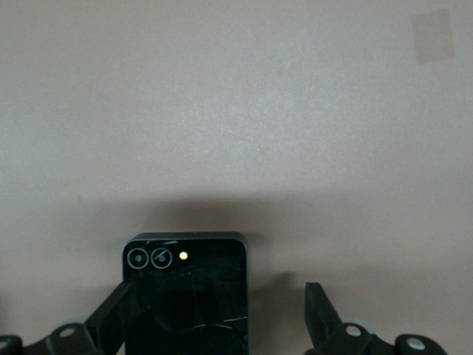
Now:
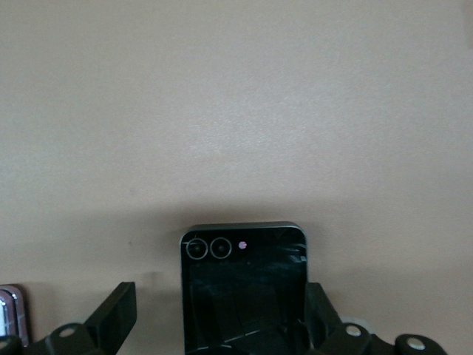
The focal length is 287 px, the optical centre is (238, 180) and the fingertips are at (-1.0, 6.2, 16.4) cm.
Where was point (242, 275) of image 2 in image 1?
[183, 284]
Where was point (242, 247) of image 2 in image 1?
[183, 258]
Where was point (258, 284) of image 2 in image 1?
[199, 292]
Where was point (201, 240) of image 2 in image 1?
[142, 250]
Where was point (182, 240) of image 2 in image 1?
[124, 250]
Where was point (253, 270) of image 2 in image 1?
[194, 279]
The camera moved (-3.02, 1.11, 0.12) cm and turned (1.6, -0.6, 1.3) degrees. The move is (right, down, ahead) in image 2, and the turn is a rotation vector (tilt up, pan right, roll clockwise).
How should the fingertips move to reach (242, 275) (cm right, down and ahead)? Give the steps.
In image 1: (183, 284)
Lens distortion: small
Corrected for the turn = (183, 284) rotated by (-1.6, 0.6, -1.3) degrees = (188, 294)
Shift in x = 188 − 242 = -54 px
Pixels from centre = 188 − 238 = -50 px
Depth = (focal length × move right − pixels from centre × move ahead) ÷ shift = (287 × (-3.02) − (-50) × 0.12) ÷ (-54) = (-866.74 − (-6)) ÷ (-54) = -860.74 ÷ (-54) = 15.9 cm
Right of the camera = (x − centre x) × depth ÷ focal length = (242 − 238) × 15.9 ÷ 287 = 0.2 cm
Down from the camera = (y − centre y) × depth ÷ focal length = (275 − 180) × 15.9 ÷ 287 = 5.3 cm
From the fingertips = (right, down, depth) − fingertips = (0.2, 5.3, 15.9) − (-1.0, 6.2, 16.4) = (1.2, -0.9, -0.5) cm
Would closing now pinch that exact spot? yes
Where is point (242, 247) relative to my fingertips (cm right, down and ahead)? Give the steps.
In image 1: (183, 258)
Lens distortion: small
Corrected for the turn = (183, 258) rotated by (-1.6, 0.6, -1.3) degrees = (188, 268)
Shift in x = 188 − 242 = -54 px
Pixels from centre = 188 − 238 = -50 px
Depth = (focal length × move right − pixels from centre × move ahead) ÷ shift = (287 × (-3.02) − (-50) × 0.12) ÷ (-54) = (-866.74 − (-6)) ÷ (-54) = -860.74 ÷ (-54) = 15.9 cm
Right of the camera = (x − centre x) × depth ÷ focal length = (242 − 238) × 15.9 ÷ 287 = 0.2 cm
Down from the camera = (y − centre y) × depth ÷ focal length = (247 − 180) × 15.9 ÷ 287 = 3.7 cm
From the fingertips = (right, down, depth) − fingertips = (0.2, 3.7, 15.9) − (-1.0, 6.2, 16.4) = (1.2, -2.5, -0.5) cm
Would closing now pinch that exact spot? no
